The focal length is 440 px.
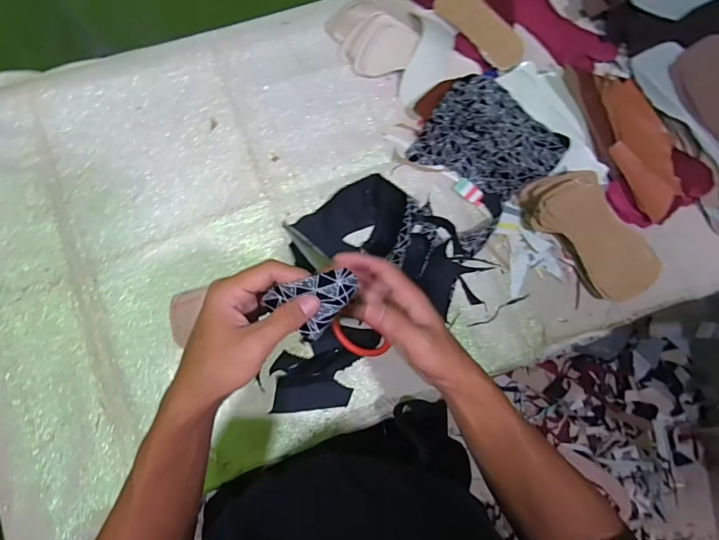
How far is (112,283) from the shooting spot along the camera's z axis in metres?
0.55

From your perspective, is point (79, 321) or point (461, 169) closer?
point (79, 321)

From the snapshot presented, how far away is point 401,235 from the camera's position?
60.3 centimetres

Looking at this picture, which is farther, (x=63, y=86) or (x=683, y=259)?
(x=683, y=259)

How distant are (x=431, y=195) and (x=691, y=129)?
0.38m

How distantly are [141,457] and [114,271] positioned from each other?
32.4 centimetres

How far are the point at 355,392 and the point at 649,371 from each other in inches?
45.41

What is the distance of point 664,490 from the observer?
1306 millimetres

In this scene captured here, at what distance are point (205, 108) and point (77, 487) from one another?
1.686ft

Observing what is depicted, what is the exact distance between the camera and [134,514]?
300mm

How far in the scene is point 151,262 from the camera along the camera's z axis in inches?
22.02

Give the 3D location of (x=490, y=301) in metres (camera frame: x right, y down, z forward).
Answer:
(0.176, 0.042, 0.619)

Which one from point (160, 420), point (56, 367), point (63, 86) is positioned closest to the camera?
point (160, 420)

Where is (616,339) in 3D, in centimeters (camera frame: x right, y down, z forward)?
(68.4, 18.5, 124.7)

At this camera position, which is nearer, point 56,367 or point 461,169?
point 56,367

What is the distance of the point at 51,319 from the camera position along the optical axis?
52.4cm

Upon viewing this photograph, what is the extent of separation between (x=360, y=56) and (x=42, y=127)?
0.45 m

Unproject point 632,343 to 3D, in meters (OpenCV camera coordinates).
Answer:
(0.803, 0.217, 1.380)

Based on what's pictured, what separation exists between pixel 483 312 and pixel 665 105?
405mm

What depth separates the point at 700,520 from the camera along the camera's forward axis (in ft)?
4.30

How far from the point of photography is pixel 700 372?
1362mm

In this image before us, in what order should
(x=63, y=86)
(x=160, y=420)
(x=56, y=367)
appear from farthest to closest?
(x=63, y=86) → (x=56, y=367) → (x=160, y=420)

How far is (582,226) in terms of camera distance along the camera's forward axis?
1.951 ft
